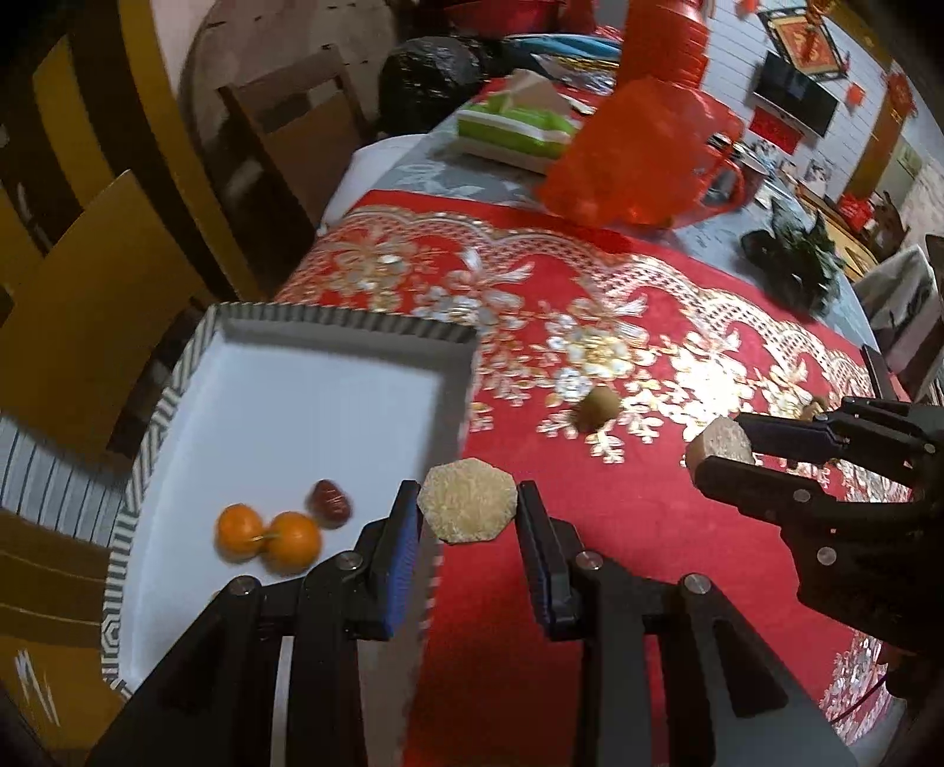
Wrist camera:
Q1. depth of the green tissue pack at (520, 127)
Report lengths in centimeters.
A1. Approximately 35 cm

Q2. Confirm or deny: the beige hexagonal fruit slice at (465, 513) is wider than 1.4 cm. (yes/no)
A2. Yes

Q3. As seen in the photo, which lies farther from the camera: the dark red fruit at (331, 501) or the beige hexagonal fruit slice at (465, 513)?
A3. The dark red fruit

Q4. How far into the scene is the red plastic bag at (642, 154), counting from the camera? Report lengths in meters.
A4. Approximately 0.25 m

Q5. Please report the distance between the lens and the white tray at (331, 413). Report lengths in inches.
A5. Approximately 9 in

